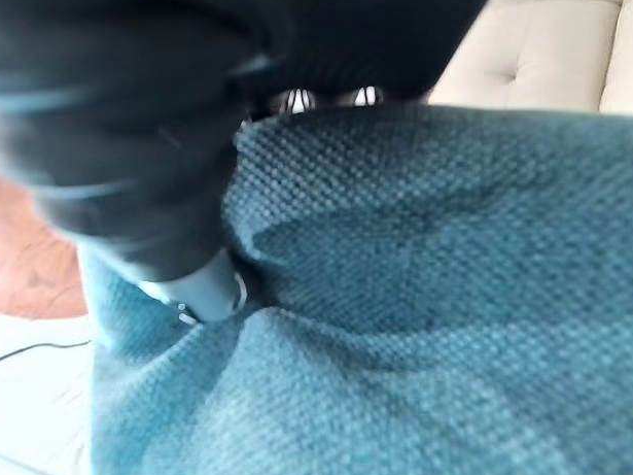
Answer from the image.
The camera's distance to point column 535, row 280 comes out to 6.5 cm.
From the viewpoint of this photo, point column 606, row 56 is 68.1 cm away.
From the viewpoint of this photo, point column 164, row 276 is 7.5 cm away.
Looking through the camera, point column 312, row 243 is about 7.6 cm away.
Measured from the camera, point column 127, row 234 is 6.3 cm away.
Point column 518, row 199 sits 6.6 cm from the camera.
